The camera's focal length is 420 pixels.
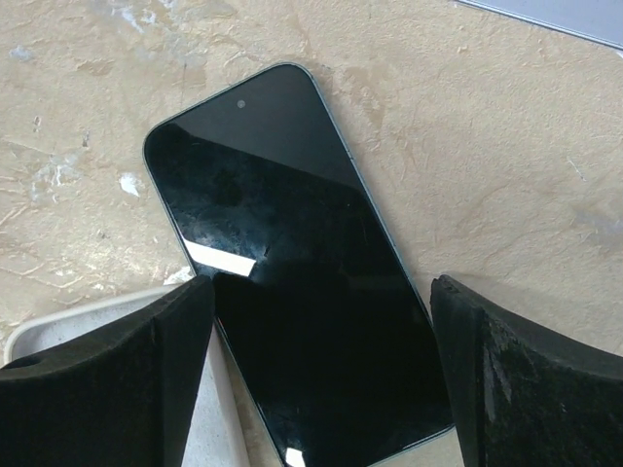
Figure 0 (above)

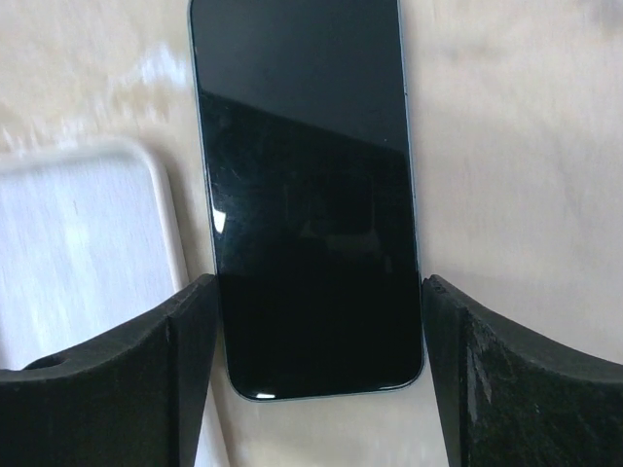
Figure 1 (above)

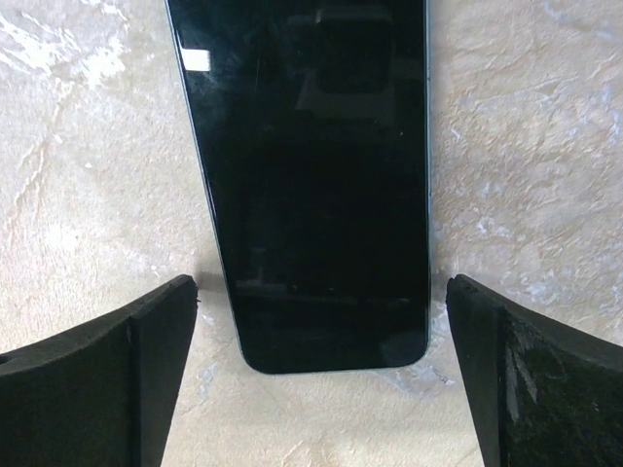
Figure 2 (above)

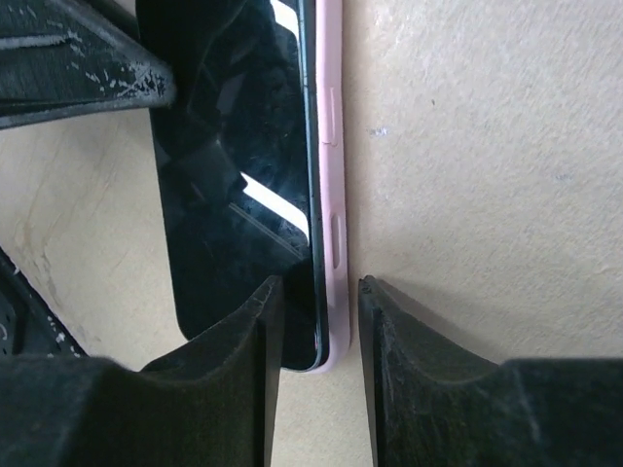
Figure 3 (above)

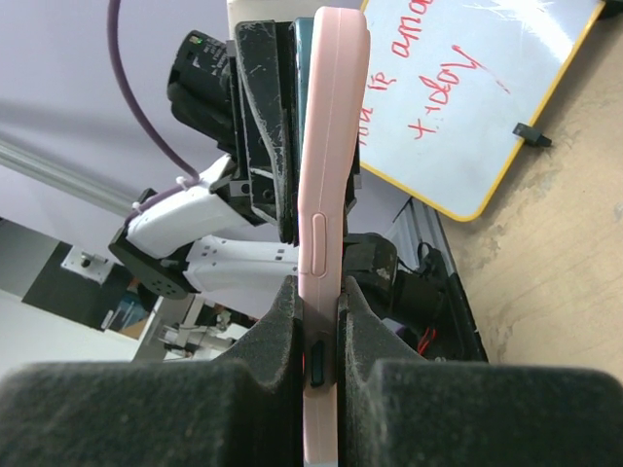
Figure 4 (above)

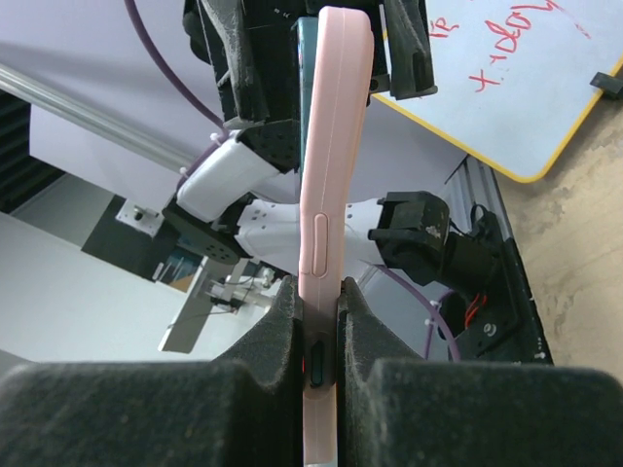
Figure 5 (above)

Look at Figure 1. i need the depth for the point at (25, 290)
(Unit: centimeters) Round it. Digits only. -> 15
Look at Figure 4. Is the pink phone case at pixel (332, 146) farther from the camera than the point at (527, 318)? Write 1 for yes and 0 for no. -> 0
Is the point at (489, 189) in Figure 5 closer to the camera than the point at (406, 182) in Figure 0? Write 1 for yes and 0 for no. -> 0
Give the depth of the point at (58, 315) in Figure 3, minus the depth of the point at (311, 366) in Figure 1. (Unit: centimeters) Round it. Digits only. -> 15
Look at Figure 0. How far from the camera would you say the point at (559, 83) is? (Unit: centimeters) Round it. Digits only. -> 16
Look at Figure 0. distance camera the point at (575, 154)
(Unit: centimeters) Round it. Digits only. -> 16
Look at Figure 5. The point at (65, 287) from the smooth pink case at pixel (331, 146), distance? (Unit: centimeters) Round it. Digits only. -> 343
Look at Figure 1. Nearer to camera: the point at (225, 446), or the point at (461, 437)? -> point at (461, 437)
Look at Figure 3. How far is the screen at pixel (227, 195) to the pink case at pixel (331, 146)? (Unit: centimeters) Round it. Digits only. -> 5
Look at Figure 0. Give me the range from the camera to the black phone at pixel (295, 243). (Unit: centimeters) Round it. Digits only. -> 16
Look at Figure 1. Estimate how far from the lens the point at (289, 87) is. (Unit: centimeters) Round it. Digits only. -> 15
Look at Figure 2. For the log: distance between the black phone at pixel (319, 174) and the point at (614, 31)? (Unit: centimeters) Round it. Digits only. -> 10
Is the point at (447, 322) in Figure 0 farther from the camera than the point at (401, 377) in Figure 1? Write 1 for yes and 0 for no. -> 0
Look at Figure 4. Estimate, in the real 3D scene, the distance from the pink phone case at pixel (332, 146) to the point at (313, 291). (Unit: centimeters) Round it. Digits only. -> 4
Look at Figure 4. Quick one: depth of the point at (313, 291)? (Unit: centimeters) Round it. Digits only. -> 11
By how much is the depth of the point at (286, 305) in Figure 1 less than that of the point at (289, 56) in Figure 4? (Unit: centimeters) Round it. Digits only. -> 7
